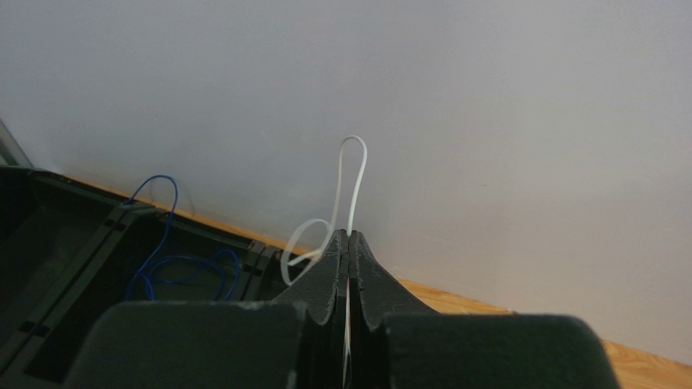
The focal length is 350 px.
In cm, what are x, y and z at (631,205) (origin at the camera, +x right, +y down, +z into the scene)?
(22.2, 0.6, 27.4)

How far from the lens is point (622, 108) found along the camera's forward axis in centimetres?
21.2

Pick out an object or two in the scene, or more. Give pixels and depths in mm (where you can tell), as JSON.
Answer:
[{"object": "white cable", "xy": [360, 174]}, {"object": "blue cable", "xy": [174, 261]}, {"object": "black bin", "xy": [89, 243], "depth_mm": 281}]

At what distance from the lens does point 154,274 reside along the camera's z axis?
0.355 meters

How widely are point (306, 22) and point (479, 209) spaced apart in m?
0.209

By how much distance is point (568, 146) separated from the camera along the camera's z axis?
241 millimetres

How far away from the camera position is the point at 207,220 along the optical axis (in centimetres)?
41.0

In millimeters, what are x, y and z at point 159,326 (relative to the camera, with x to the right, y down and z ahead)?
(-17, 12, 31)

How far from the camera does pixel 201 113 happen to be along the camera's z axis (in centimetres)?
27.9

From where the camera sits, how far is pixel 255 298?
302 millimetres

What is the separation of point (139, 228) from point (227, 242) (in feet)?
0.258

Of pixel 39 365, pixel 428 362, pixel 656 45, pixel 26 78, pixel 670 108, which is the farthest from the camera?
pixel 26 78

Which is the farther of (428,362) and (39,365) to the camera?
(39,365)

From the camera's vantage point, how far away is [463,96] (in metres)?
0.225

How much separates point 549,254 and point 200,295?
13.95 inches

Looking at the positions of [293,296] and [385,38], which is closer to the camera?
[293,296]

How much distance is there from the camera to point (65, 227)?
14.11 inches

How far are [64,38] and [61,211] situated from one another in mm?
199
